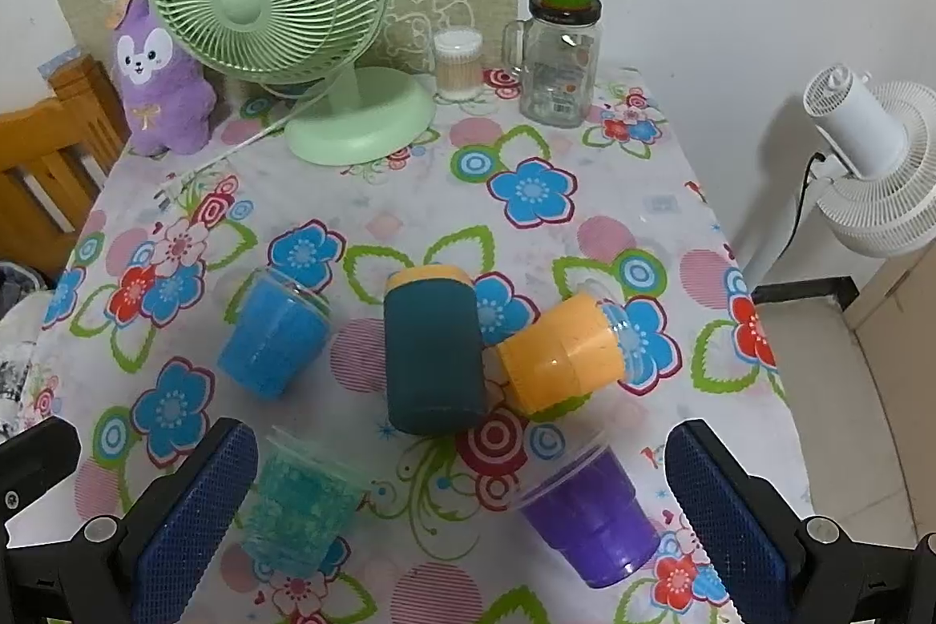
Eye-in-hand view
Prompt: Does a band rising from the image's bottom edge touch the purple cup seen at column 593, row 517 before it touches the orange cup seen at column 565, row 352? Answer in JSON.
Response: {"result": "yes"}

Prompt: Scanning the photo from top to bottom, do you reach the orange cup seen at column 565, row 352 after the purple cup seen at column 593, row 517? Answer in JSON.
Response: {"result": "no"}

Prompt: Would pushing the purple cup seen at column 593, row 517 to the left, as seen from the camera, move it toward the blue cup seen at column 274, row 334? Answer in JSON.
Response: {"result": "yes"}

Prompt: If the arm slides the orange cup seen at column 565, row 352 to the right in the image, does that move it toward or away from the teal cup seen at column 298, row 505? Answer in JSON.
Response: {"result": "away from"}

